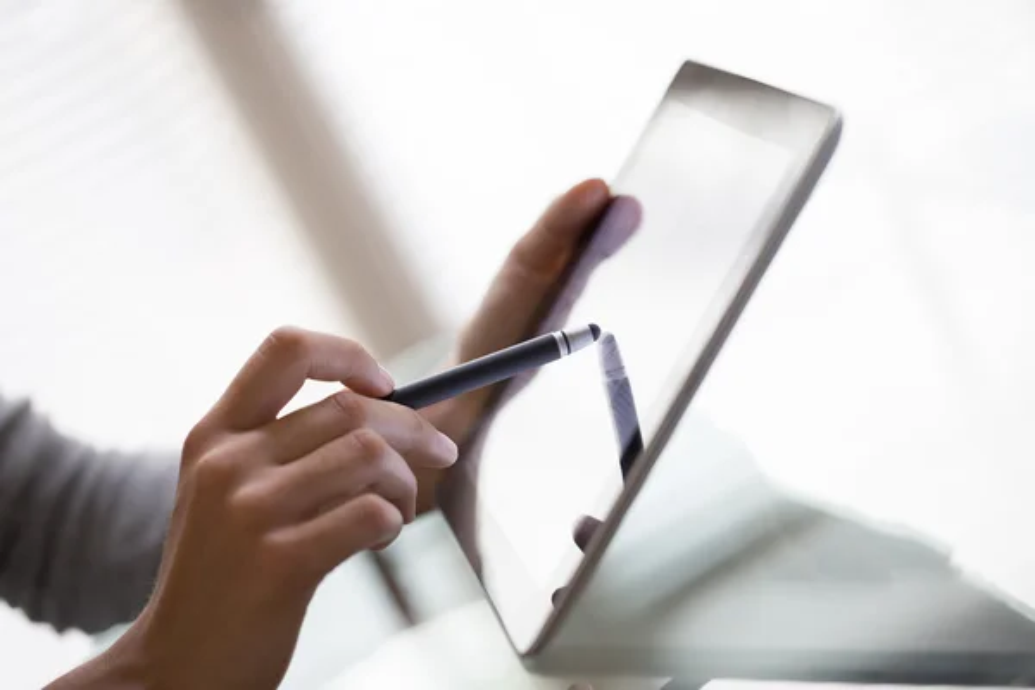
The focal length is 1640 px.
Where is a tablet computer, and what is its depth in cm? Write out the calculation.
Position in the image: (652, 321)
Endpoints: (492, 601), (771, 88)
Size in pixels = sqrt((771 - 492)^2 + (601 - 88)^2) = 584 px
True size ≈ 20.4 cm
Distance from the camera = focal length * true size / size in pixels = 1640 * 20.4 / 584 = 57.3 cm
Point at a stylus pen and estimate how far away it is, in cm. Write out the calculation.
Position in the image: (494, 368)
Endpoints: (383, 399), (599, 330)
Size in pixels = sqrt((599 - 383)^2 + (399 - 330)^2) = 227 px
True size ≈ 7.6 cm
Distance from the camera = focal length * true size / size in pixels = 1640 * 7.6 / 227 = 54.9 cm
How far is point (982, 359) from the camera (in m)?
0.625
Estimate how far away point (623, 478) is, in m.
0.546
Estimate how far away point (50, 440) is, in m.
0.740
